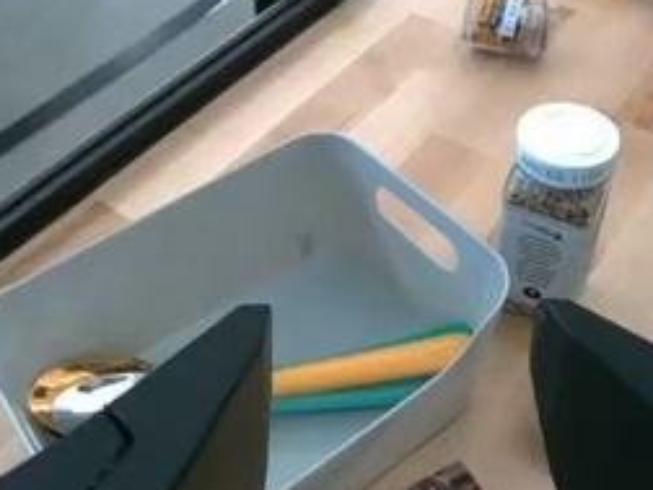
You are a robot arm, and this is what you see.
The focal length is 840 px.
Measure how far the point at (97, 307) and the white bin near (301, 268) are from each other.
Just about 4.4 inches.
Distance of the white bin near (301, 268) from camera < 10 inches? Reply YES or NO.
NO.
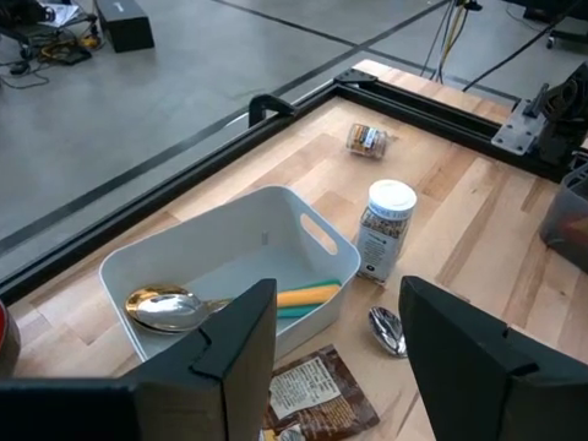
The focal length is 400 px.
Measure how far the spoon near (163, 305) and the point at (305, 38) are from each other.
Just about 125.8 inches.
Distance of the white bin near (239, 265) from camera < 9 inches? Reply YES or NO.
NO.
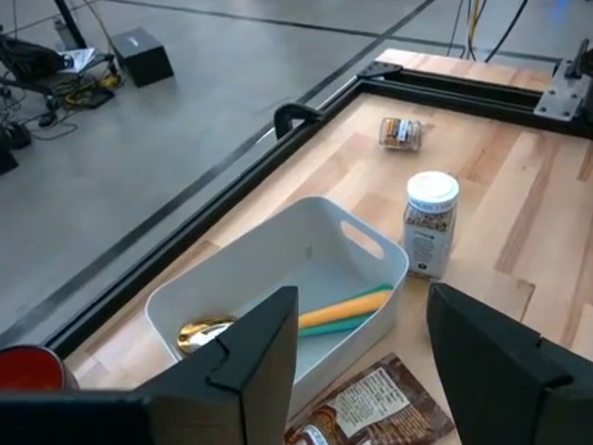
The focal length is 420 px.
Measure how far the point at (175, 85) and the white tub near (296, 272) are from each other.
Just about 110.3 inches.
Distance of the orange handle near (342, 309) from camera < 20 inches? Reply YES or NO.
YES.
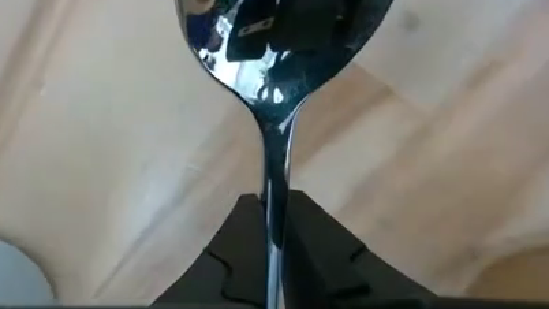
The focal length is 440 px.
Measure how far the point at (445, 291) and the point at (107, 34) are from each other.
Just about 5.0 inches.
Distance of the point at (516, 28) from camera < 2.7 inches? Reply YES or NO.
NO.
